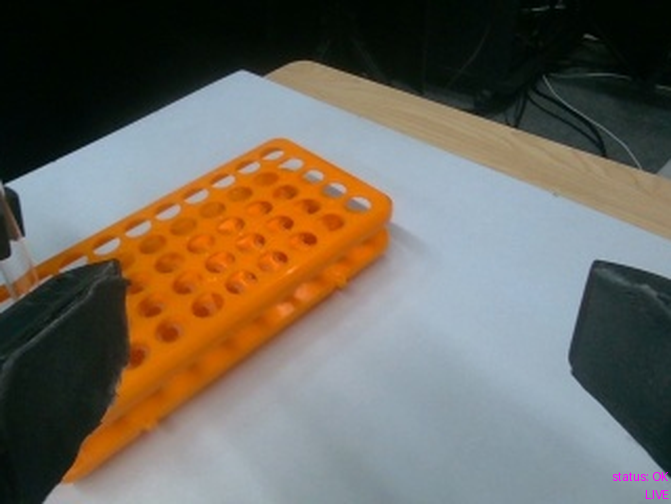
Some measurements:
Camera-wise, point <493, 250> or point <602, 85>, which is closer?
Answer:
point <493, 250>
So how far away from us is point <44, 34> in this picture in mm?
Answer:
834
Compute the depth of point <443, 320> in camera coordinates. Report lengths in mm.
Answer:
282
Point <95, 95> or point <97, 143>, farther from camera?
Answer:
point <95, 95>
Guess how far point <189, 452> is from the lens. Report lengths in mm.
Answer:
233
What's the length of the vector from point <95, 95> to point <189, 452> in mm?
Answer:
964
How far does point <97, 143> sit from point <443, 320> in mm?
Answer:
400
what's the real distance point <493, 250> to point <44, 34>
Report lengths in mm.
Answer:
943
